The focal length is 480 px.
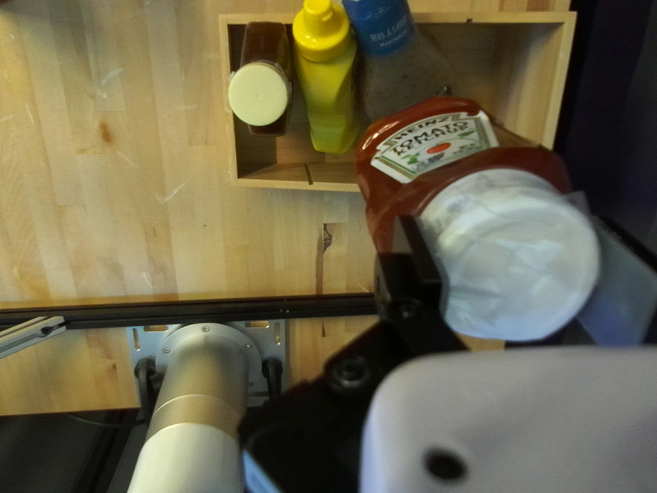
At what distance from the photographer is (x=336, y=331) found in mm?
598

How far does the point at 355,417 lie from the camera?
10.7 cm

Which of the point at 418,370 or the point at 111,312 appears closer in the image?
the point at 418,370

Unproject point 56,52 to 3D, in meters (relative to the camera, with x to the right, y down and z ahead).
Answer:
(-0.255, -0.182, 0.437)

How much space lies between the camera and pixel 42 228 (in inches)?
19.78

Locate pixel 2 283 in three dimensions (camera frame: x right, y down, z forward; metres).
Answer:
(-0.364, 0.041, 0.521)

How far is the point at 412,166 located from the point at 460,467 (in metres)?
0.124

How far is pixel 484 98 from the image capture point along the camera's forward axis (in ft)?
1.607

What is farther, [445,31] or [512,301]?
[445,31]

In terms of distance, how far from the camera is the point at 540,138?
0.400 meters

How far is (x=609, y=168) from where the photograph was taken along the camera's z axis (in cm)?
64.5

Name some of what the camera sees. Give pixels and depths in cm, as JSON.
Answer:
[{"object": "mustard", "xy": [328, 91], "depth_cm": 35.6}, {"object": "blue-capped bottle", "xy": [403, 78], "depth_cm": 37.8}, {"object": "brown bottle", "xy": [262, 91], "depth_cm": 27.1}]

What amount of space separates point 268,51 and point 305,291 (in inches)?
12.51

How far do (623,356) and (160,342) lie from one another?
543mm

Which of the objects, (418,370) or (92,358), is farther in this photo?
(92,358)

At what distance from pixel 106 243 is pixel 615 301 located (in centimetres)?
50.0

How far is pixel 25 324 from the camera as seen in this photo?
1.665 ft

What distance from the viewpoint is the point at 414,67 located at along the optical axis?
14.73 inches
